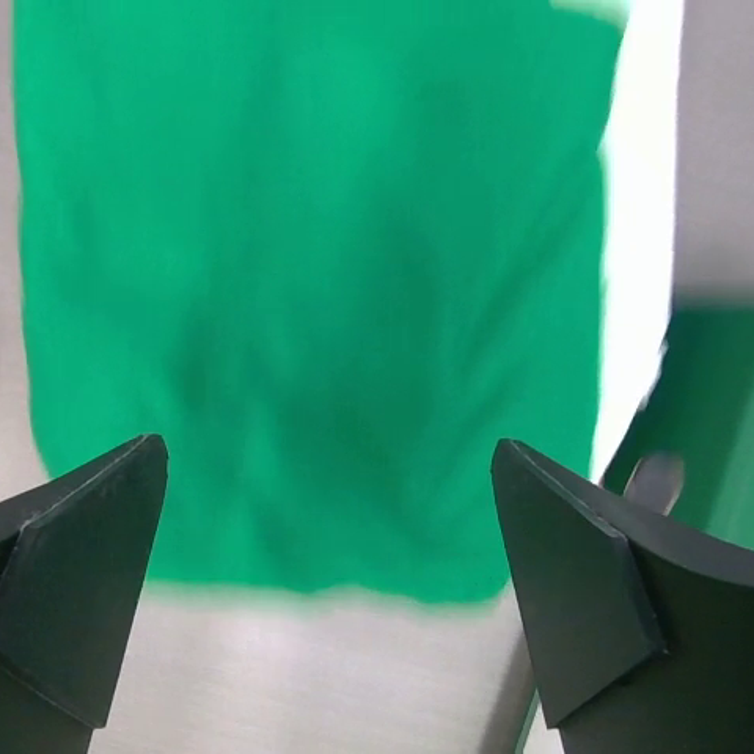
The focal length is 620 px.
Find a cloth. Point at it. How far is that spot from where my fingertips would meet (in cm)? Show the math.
Where the fingertips would meet: at (325, 450), depth ≈ 14.9 cm
Cloth: at (314, 223), depth ≈ 20.5 cm
Forward = object depth − fingertip depth = 20.5 − 14.9 = 5.6 cm
Right of the fingertips ≈ -0.5 cm
Down from the fingertips ≈ -6.9 cm
Total distance = √(forward² + right² + down²) = √(5.6² + (-0.5)² + (-6.9)²) = 8.9 cm
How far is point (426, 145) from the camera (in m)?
0.204
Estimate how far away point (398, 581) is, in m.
0.221
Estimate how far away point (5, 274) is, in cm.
28.7
